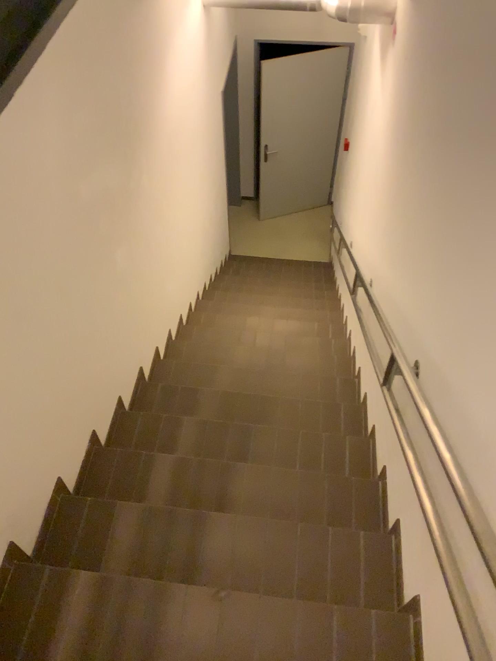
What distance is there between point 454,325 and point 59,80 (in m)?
1.36

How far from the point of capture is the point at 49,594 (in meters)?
1.57

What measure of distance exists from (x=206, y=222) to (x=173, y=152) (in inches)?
57.3

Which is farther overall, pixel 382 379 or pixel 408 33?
pixel 408 33

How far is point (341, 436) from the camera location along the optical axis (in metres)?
2.56

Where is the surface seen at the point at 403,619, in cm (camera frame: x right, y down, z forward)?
(43, 82, 152)

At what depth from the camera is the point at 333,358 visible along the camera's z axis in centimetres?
339

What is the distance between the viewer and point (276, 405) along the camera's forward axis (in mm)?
2791

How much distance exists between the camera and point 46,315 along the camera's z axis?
1.70 m

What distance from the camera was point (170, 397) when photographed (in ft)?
9.11

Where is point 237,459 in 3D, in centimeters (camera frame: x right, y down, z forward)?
(-4, 57, 230)

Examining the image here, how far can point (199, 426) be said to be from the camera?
8.40 feet

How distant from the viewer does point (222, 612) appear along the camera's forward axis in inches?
60.2

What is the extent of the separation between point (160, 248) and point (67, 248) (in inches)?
51.0

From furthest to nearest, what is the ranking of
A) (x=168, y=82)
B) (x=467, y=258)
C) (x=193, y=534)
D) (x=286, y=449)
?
1. (x=168, y=82)
2. (x=286, y=449)
3. (x=193, y=534)
4. (x=467, y=258)

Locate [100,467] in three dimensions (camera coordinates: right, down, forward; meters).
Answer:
(-0.57, 0.56, 2.13)

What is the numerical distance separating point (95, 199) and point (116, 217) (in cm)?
25

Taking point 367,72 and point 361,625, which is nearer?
point 361,625

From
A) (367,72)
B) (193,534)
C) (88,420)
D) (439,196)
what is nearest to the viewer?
(439,196)

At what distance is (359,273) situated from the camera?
10.8 ft

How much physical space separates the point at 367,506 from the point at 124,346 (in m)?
1.27

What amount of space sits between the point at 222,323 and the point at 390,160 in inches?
66.2
